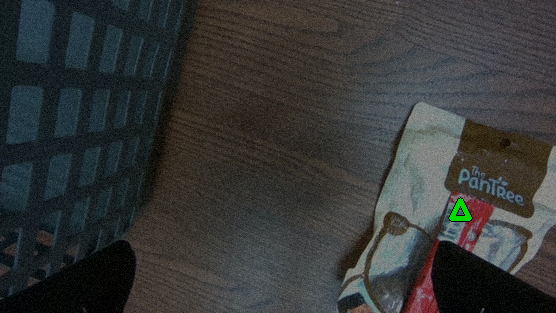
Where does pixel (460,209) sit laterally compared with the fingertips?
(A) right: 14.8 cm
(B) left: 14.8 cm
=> (A)
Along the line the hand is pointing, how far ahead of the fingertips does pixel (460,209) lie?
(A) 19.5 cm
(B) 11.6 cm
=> (B)
